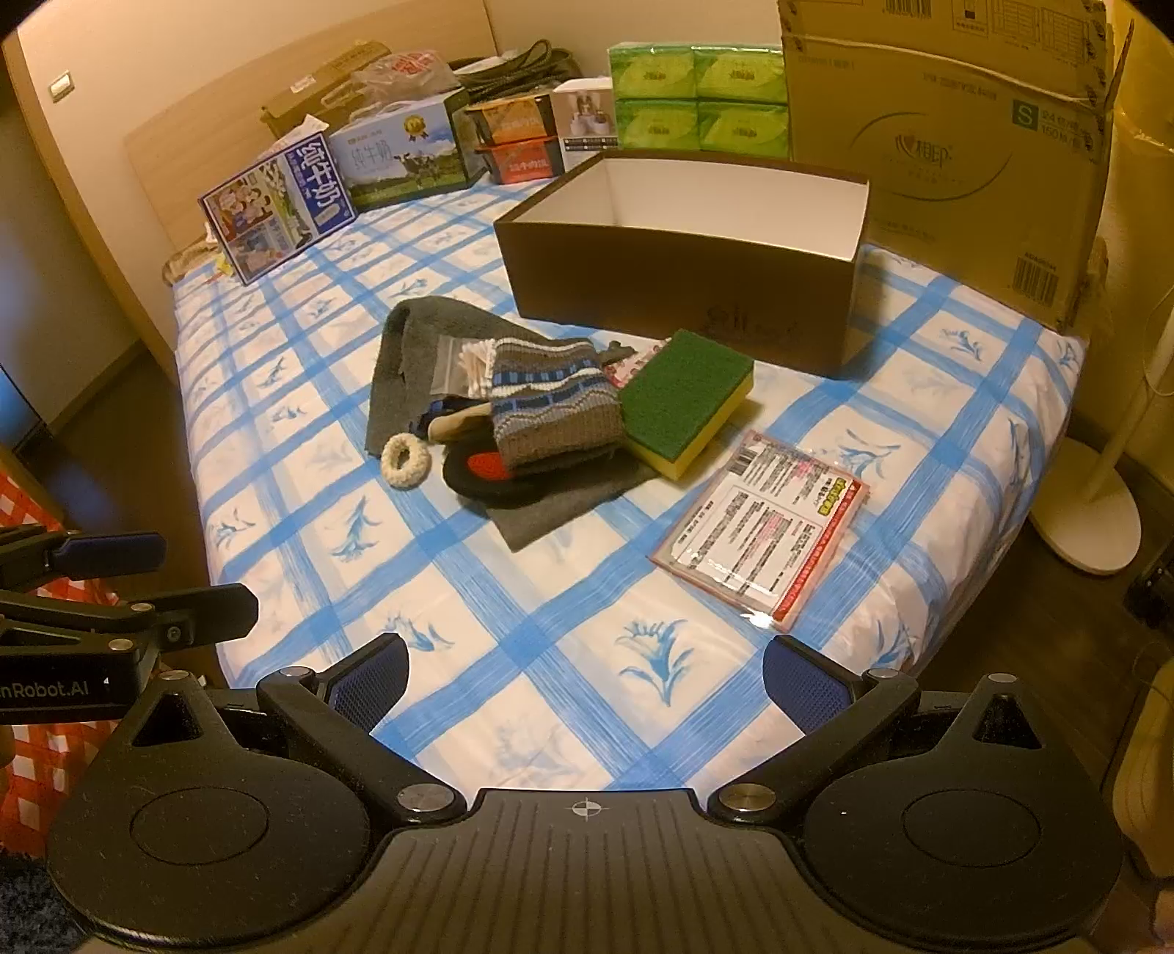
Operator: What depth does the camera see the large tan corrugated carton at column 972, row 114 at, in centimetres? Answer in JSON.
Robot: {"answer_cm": 34.9}
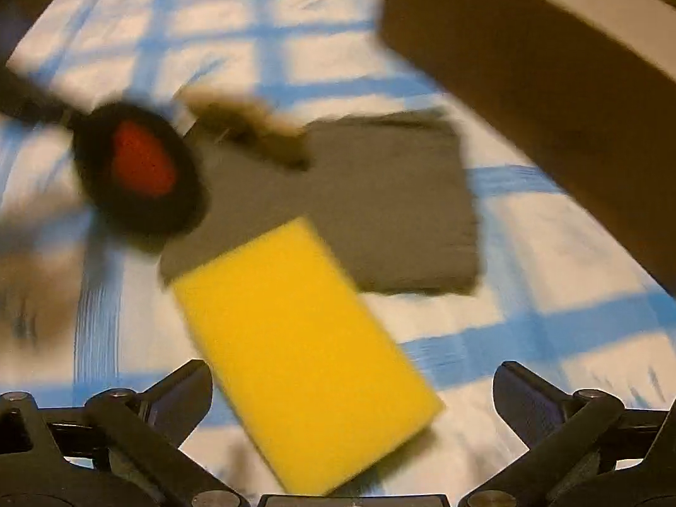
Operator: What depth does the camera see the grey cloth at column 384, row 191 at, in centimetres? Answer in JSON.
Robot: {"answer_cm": 27.8}
